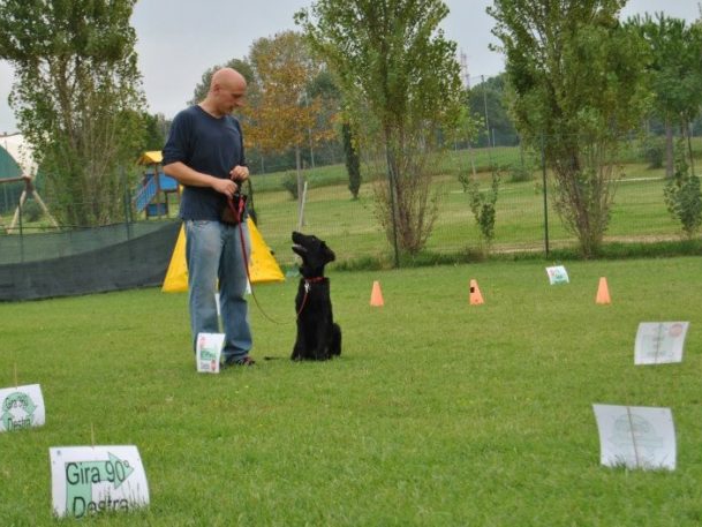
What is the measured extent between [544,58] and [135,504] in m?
16.3

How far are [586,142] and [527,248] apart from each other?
2661mm

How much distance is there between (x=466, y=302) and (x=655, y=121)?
123 feet

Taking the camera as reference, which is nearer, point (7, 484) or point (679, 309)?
point (7, 484)

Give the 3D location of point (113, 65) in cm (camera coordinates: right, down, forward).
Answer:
(-521, -435, 2349)

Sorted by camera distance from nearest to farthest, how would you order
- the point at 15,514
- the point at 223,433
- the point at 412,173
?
the point at 15,514 → the point at 223,433 → the point at 412,173

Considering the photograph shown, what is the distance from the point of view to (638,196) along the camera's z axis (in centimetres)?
2430

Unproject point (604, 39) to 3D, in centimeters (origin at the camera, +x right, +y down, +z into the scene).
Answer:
(425, -375, 1798)

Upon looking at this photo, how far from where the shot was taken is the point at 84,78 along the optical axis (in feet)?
76.1

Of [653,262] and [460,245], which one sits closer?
[653,262]

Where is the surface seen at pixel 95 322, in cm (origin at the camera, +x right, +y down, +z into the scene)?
(-307, 70, 1284)

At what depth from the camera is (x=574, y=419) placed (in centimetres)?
501

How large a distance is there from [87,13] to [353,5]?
6.52m

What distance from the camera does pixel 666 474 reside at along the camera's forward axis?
3.88m

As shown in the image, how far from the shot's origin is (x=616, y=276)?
1473cm

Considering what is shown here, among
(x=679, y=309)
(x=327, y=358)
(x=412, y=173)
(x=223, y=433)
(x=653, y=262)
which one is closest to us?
(x=223, y=433)

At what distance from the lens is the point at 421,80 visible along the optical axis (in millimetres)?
19863

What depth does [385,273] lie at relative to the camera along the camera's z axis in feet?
61.3

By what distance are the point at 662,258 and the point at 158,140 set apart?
119ft

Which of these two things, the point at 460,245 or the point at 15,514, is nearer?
the point at 15,514

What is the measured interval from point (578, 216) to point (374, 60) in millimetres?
4641

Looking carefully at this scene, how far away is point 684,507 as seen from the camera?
351 cm

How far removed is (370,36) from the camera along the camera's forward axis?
65.4ft
